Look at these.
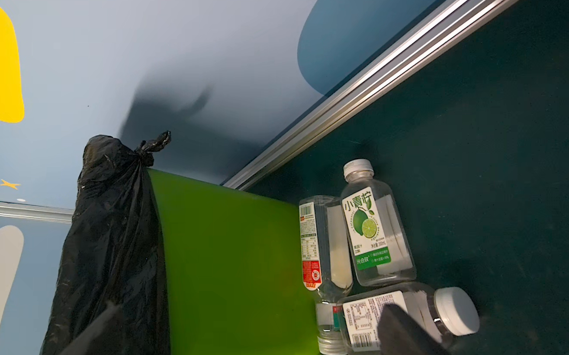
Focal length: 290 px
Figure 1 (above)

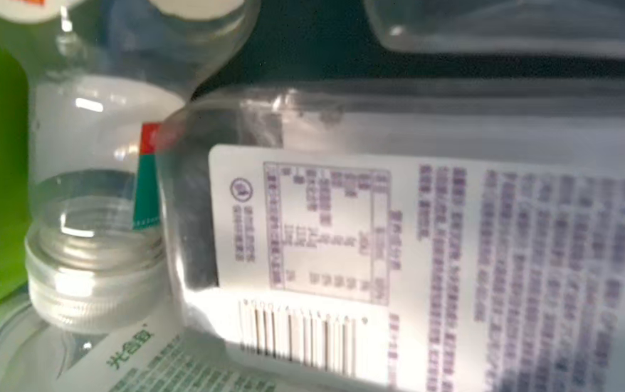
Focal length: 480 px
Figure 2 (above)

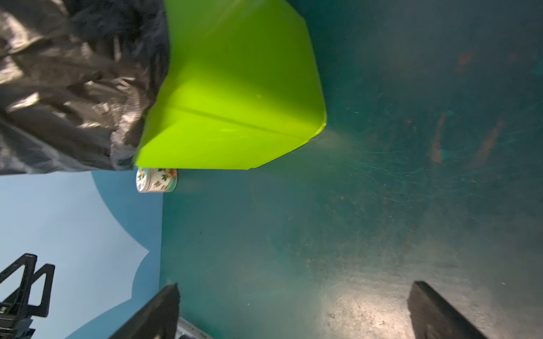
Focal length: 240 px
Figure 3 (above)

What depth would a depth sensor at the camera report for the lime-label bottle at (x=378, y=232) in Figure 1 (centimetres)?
About 39.6 cm
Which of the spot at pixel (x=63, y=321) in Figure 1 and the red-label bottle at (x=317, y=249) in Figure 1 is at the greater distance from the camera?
The red-label bottle at (x=317, y=249) in Figure 1
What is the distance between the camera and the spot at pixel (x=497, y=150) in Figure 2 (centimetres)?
About 8.6 cm
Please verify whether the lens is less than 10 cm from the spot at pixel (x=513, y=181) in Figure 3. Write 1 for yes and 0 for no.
0
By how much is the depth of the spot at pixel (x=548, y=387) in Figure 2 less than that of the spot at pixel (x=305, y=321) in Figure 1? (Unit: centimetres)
35.6 cm
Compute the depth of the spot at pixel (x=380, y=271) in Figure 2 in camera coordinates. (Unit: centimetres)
About 9.7 cm
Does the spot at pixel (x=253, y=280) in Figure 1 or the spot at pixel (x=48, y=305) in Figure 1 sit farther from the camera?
The spot at pixel (x=48, y=305) in Figure 1
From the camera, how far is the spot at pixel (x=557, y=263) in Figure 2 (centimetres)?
About 8.8 cm
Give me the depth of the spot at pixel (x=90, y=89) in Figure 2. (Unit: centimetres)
About 10.4 cm
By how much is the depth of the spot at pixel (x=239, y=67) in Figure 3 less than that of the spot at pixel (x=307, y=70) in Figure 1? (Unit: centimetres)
15.6 cm
